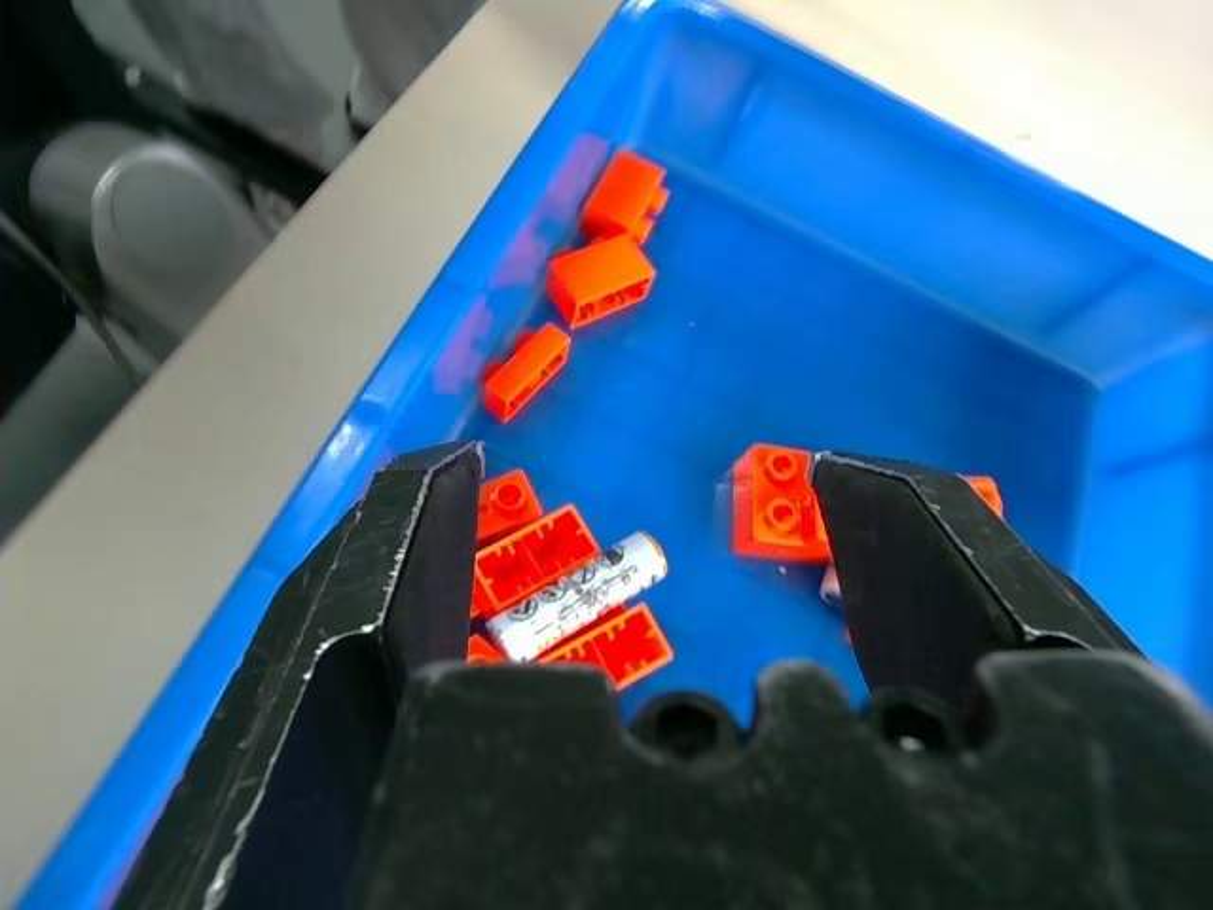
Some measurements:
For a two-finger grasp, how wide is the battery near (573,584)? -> 1.3 centimetres
